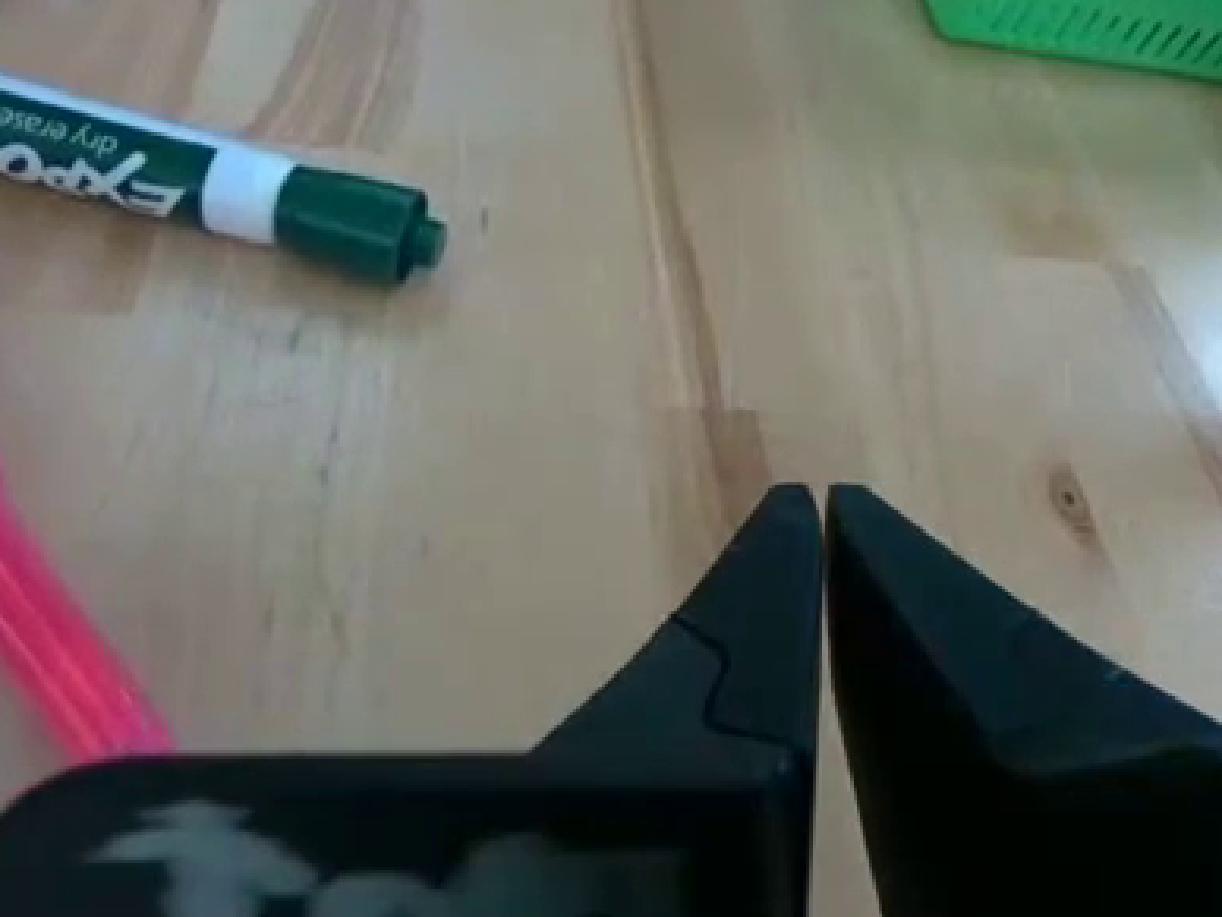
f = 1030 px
right or left: to end up in the horizontal centre of the frame, which way does the dark green cap at x=357, y=225 move? Format: JSON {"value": "right"}
Suppose the fingers open to 3 cm. Is the dark green cap at x=357, y=225 too wide to slip between them? Format: JSON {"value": false}
